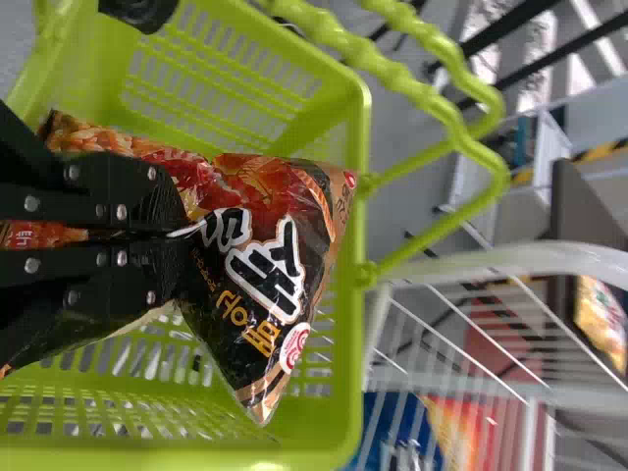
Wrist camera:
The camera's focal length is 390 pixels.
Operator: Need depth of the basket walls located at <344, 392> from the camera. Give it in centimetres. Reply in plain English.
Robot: The camera sees the basket walls located at <344, 392> at a depth of 26.8 centimetres.
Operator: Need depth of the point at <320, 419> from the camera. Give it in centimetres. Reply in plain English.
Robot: The camera sees the point at <320, 419> at a depth of 27.5 centimetres.
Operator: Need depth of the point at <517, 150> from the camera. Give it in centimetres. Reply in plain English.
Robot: The camera sees the point at <517, 150> at a depth of 234.1 centimetres.
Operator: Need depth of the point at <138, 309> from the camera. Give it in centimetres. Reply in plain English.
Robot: The camera sees the point at <138, 309> at a depth of 14.6 centimetres.
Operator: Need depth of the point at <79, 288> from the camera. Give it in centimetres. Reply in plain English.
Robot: The camera sees the point at <79, 288> at a depth of 11.5 centimetres.
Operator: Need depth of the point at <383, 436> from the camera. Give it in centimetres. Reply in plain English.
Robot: The camera sees the point at <383, 436> at a depth of 38.6 centimetres.
